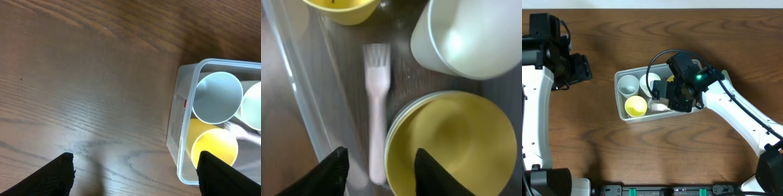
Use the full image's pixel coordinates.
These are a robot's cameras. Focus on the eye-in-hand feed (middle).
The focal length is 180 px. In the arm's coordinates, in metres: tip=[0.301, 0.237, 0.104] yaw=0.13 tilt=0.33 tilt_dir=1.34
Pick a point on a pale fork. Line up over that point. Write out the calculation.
Pale fork: at (377, 109)
Spot straight below the gripper: (368, 114)
Gap right in the picture: about 0.011 m
Gap up in the picture: about 0.008 m
Picture right, in the arm's axes = (cos(yaw), sin(yaw)) = (cos(0.13), sin(0.13)) = (0.992, 0.130)
Picture up, in the arm's axes = (-sin(yaw), cos(yaw)) = (-0.130, 0.992)
Move = gap right * picture right + gap up * picture up = 0.011 * (0.992, 0.130) + 0.008 * (-0.130, 0.992) = (0.010, 0.009) m
Goal = tip + move = (0.301, 0.237) + (0.010, 0.009) = (0.311, 0.246) m
Length of the move = sqrt(0.010^2 + 0.009^2) = 0.013 m
Lined up before moving (within 0.02 m)? 0.013 < 0.02, so yes
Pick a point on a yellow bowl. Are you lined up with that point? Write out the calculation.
Yellow bowl: at (451, 147)
Spot straight below the gripper: (368, 114)
Gap right in the picture: about 0.095 m
Gap up in the picture: about -0.035 m
Picture right, in the arm's axes = (cos(yaw), sin(yaw)) = (cos(0.13), sin(0.13)) = (0.992, 0.130)
Picture up, in the arm's axes = (-sin(yaw), cos(yaw)) = (-0.130, 0.992)
Move = gap right * picture right + gap up * picture up = 0.095 * (0.992, 0.130) + (-0.035) * (-0.130, 0.992) = (0.099, -0.022) m
Goal = tip + move = (0.301, 0.237) + (0.099, -0.022) = (0.400, 0.215) m
Length of the move = sqrt(0.099^2 + (-0.022)^2) = 0.101 m
Lined up (within 0.02 m)? 0.101 >= 0.02, so no
